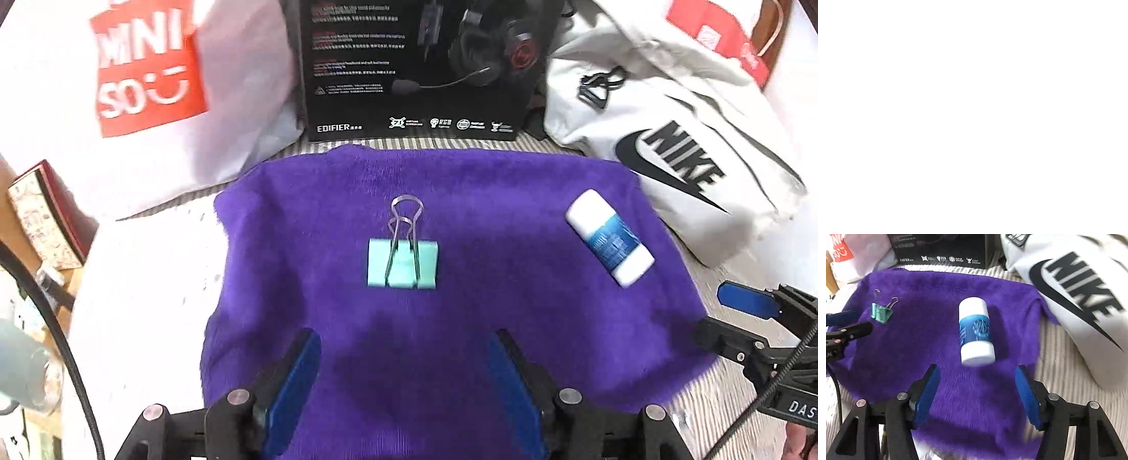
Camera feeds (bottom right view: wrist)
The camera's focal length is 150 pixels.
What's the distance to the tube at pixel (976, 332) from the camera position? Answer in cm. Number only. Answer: 15.0
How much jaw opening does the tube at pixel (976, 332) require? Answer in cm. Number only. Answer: 3.3
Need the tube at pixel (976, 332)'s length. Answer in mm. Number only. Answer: 80
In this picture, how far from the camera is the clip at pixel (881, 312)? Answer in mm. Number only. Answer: 197
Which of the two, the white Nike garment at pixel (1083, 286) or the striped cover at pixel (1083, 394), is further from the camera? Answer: striped cover
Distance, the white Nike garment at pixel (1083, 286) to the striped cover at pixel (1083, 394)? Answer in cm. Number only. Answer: 13.2
